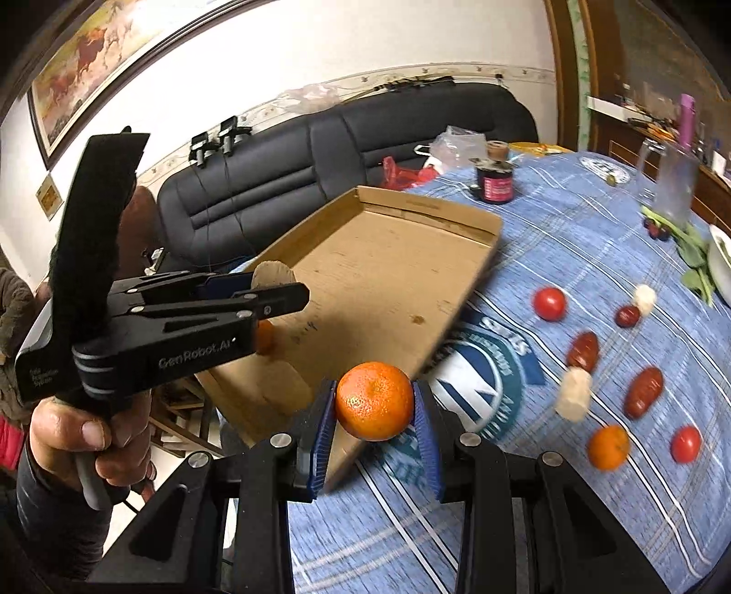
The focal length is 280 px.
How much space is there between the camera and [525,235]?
29.7 cm

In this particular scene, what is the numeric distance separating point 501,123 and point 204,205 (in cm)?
137.7

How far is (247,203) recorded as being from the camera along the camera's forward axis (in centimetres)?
102.8

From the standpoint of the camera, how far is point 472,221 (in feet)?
0.94

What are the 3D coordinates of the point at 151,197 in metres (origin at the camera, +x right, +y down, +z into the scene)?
(-1.212, -0.641, 1.083)

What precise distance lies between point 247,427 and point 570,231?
408mm

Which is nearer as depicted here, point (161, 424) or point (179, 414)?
point (161, 424)

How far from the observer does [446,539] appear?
0.13 meters

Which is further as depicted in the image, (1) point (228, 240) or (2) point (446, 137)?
(1) point (228, 240)

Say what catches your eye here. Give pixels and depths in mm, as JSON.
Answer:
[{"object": "blue tablecloth", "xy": [571, 255], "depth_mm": 260}]

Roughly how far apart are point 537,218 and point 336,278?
0.28m

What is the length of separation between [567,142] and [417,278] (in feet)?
4.94

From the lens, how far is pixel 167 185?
962 millimetres

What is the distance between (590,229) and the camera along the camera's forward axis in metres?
0.28

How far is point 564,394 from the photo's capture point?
0.502 ft

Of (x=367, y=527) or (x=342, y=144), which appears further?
(x=342, y=144)

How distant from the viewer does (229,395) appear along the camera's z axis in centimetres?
21.6

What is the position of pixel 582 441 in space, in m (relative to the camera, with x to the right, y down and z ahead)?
(0.148, 0.090, 0.143)
